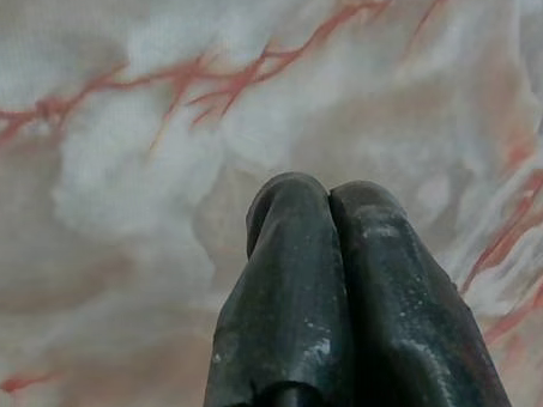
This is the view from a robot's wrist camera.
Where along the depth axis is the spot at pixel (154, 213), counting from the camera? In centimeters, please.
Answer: 17.5 cm
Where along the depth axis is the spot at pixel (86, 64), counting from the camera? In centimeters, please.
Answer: 14.4 cm
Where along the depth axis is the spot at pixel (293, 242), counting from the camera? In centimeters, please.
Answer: 6.6 cm
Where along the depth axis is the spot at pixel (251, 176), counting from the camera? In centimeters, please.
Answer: 18.6 cm
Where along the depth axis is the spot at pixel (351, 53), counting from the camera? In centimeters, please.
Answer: 18.5 cm
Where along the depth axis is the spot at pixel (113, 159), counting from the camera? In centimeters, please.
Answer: 16.0 cm
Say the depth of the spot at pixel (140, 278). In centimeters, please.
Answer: 18.4 cm
